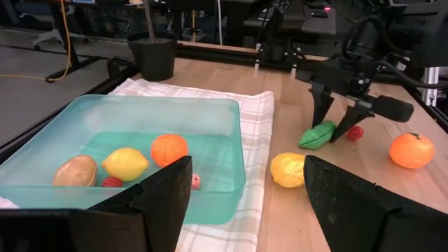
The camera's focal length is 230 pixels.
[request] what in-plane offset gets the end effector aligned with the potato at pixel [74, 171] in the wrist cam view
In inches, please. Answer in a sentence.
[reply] Go 7.4 inches to the left and 3.2 inches down.
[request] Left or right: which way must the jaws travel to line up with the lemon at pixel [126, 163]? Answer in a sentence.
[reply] I'm going with left.
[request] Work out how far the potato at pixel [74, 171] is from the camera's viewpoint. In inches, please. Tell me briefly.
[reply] About 10.3 inches from the camera.
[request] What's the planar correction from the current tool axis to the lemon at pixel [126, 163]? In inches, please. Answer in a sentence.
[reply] Aligning the claw with the lemon at pixel [126, 163] in the gripper's frame takes 5.3 inches to the left and 3.2 inches down.
